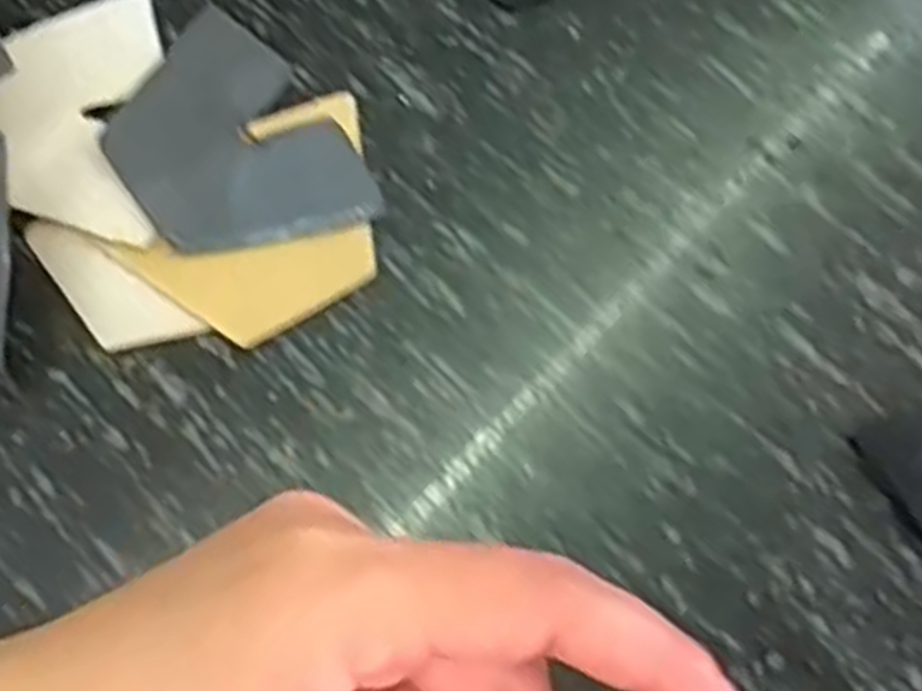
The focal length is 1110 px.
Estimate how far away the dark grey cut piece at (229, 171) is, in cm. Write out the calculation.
Endpoints: (200, 12), (371, 221)
Actual size ≈ 7.7 cm
Size in pixels = √((371 - 200)² + (221 - 12)²) = 270 px
Depth = focal length × actual size / size in pixels = 1110 × 7.7 / 270 = 31.7 cm
